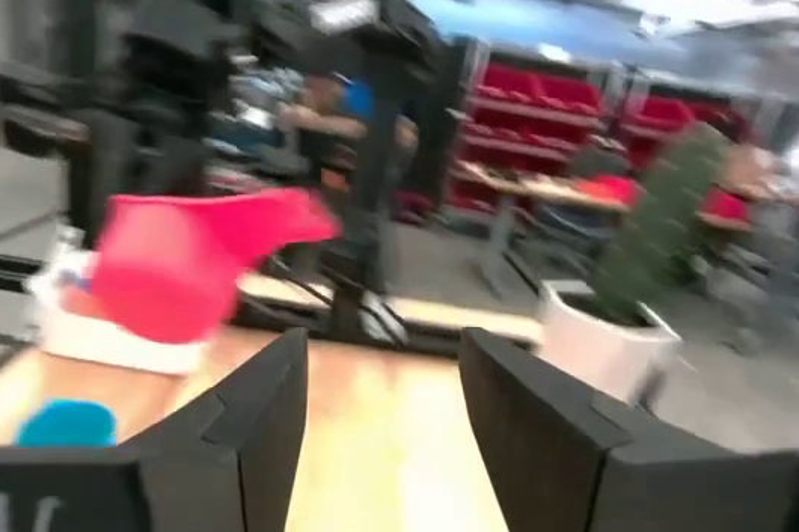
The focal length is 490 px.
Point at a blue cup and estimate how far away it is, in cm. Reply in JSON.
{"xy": [73, 424], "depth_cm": 40.7}
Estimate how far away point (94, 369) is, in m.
0.522
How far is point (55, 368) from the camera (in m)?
0.514
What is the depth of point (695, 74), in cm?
415.5
